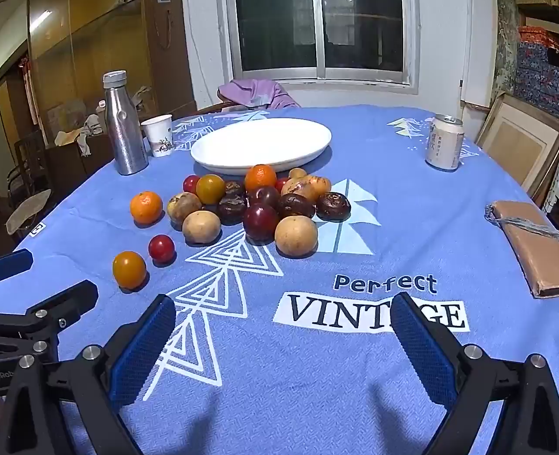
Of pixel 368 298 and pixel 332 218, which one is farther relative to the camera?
pixel 332 218

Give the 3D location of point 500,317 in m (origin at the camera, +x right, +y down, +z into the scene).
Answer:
(0.203, 0.085, 0.175)

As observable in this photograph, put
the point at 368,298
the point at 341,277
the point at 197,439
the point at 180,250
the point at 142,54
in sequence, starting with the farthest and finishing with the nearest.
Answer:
the point at 142,54 → the point at 180,250 → the point at 341,277 → the point at 368,298 → the point at 197,439

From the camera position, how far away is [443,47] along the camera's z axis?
1.055 meters

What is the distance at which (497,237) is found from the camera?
0.256 m

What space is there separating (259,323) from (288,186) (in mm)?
168

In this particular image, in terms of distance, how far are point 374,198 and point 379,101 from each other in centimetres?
131.5

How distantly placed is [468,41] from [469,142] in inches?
46.20

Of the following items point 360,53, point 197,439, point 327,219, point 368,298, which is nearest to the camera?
point 197,439

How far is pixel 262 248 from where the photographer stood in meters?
0.286

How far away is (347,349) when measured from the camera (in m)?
0.179

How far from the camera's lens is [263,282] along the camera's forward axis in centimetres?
24.7

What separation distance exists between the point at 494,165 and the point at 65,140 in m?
2.034

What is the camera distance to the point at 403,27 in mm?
1135

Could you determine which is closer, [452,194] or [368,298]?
[368,298]

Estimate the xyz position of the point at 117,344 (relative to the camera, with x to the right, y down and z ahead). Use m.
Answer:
(-0.053, 0.038, 0.070)

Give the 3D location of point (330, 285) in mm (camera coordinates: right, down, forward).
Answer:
(45, 52, 234)

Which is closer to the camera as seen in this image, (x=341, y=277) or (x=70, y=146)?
(x=341, y=277)

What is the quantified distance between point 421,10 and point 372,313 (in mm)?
1638

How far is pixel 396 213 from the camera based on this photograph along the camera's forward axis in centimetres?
31.4

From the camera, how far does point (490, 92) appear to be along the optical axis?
1.087 meters

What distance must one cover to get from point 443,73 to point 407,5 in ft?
1.526

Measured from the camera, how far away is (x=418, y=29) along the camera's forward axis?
1.057 meters
